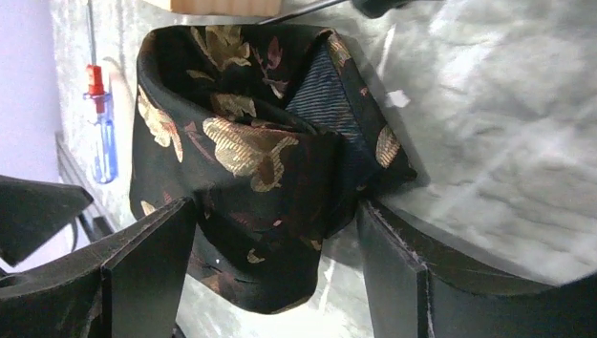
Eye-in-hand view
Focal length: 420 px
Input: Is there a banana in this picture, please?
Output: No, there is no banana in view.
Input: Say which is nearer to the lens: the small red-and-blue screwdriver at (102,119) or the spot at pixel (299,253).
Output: The spot at pixel (299,253)
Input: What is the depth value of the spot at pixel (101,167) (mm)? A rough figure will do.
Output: 353 mm
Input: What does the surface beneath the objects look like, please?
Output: It is a pale grey surface with a mottled, marble-like pattern.
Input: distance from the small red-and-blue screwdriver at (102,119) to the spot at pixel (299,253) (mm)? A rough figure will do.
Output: 263 mm
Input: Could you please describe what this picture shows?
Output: A dark cloth with a gold and brown floral pattern lies crumpled between two black gripper fingers, with a few tools and other items around it.
